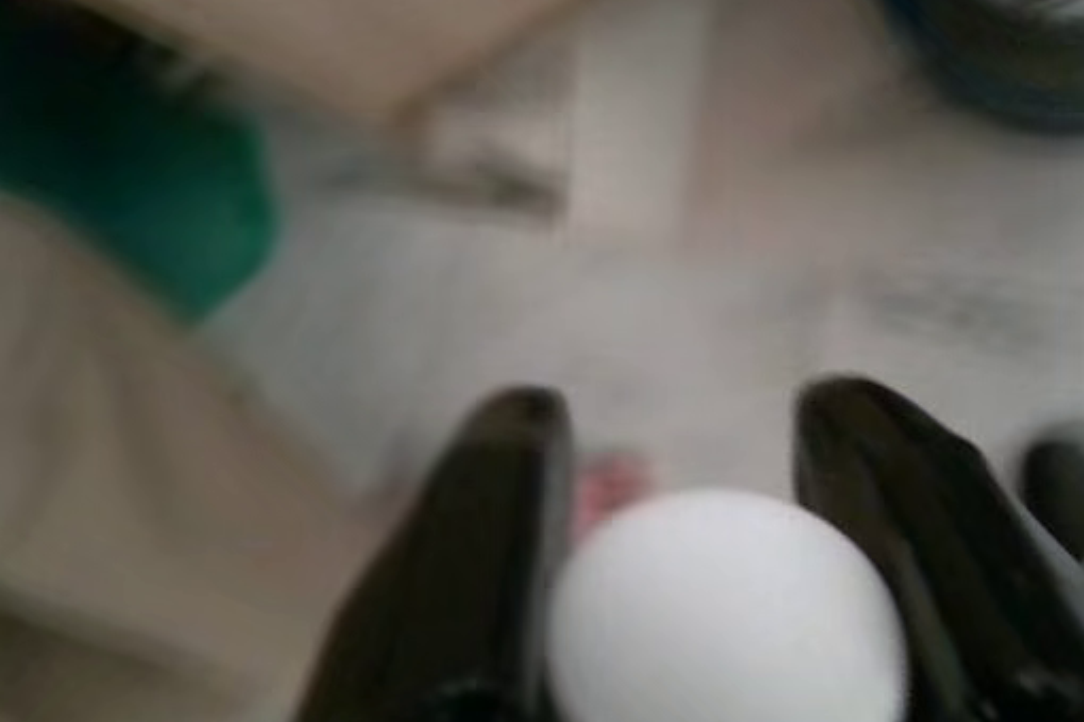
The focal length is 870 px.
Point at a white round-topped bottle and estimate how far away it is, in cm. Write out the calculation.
Pixel: (723, 659)
Endpoints: (549, 674), (906, 674)
Span in the image = 906 − 549 = 357 px
Actual span ≈ 2.6 cm
Depth = focal length × actual span ÷ span in the image = 870 × 2.6 ÷ 357 = 6.3 cm
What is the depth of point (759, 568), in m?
0.068
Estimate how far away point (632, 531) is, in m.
0.073
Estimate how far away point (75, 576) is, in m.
0.359
